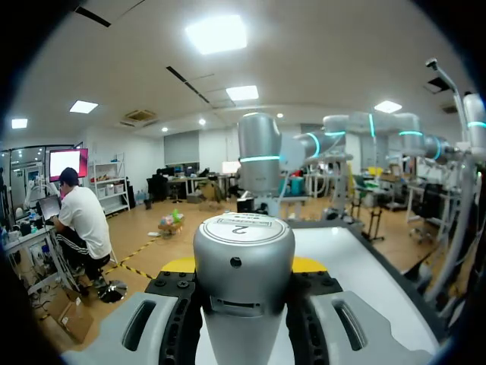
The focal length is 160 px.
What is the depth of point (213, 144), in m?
5.166
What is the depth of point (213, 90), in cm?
273.8
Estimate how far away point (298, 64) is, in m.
1.833
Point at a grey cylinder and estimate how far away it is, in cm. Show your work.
Location: (259, 134)
Endpoints: (260, 113), (260, 194)
Span in pixels = 194 - 113 = 81 px
Physical span ~ 19.3 cm
Depth = focal length * physical span / span in pixels = 160 * 19.3 / 81 = 38.1 cm
